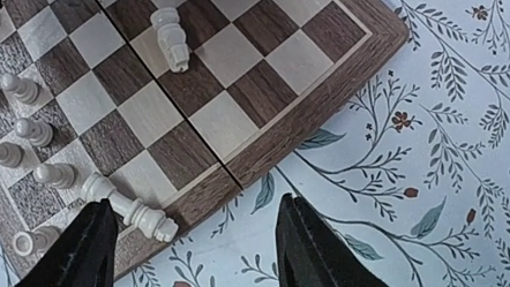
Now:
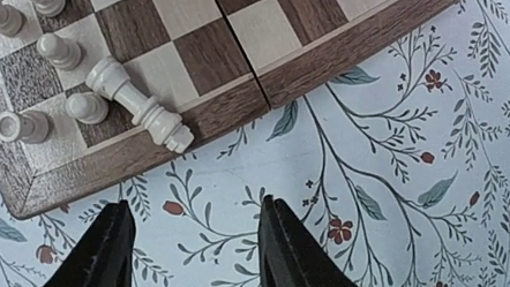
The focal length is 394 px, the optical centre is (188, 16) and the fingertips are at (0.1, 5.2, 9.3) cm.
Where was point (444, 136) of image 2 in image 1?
[424, 168]
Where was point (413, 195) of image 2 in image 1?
[405, 229]
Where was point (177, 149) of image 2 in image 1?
[165, 239]
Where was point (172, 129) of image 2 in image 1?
[157, 224]
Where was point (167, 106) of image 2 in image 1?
[151, 204]
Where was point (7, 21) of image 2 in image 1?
[8, 156]
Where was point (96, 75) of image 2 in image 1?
[86, 190]
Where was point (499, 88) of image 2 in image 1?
[472, 106]
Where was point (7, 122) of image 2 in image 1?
[22, 240]
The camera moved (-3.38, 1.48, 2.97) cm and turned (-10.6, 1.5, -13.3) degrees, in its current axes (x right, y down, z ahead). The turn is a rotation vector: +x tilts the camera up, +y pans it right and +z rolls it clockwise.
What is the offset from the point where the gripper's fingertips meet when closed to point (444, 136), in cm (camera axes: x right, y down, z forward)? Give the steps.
Same point in image 1: (424, 168)
Lens distortion: too large to triangulate
Estimated depth ≈ 19.8 cm
Right of the camera ≈ 15.6 cm
Down from the camera ≈ 7.3 cm
From the fingertips = (right, down, depth) − fingertips = (15.6, 7.3, 19.8) − (0.1, 5.2, 9.3) = (15.5, 2.1, 10.5) cm
Would the fingertips close on that exact spot? no
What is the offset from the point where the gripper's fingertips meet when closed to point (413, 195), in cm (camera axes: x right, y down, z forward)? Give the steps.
Same point in image 1: (405, 229)
Lens distortion: too large to triangulate
Estimated depth ≈ 18.9 cm
Right of the camera ≈ 13.2 cm
Down from the camera ≈ 10.5 cm
From the fingertips = (right, down, depth) − fingertips = (13.2, 10.5, 18.9) − (0.1, 5.2, 9.3) = (13.1, 5.3, 9.6) cm
Would the fingertips close on that exact spot? no
